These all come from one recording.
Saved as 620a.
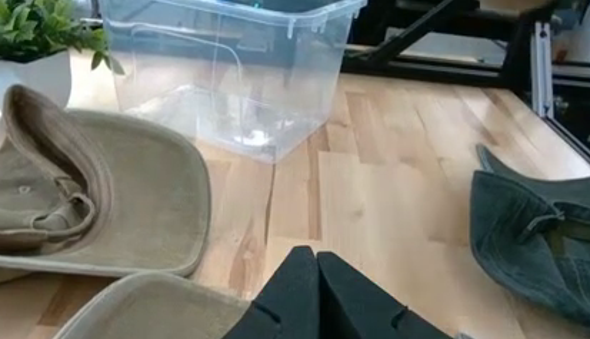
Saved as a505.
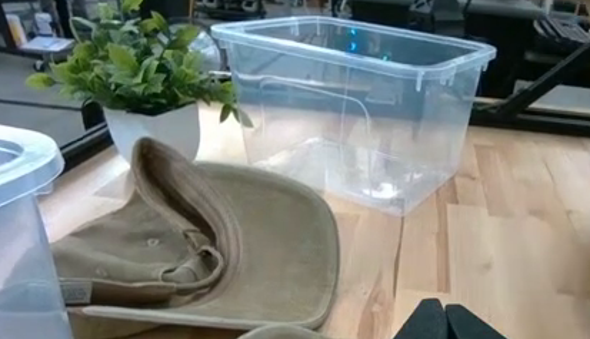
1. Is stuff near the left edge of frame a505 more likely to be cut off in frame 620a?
yes
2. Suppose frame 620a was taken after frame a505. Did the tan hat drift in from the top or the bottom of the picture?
the bottom
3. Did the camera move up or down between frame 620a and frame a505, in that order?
up
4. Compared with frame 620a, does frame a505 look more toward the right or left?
left
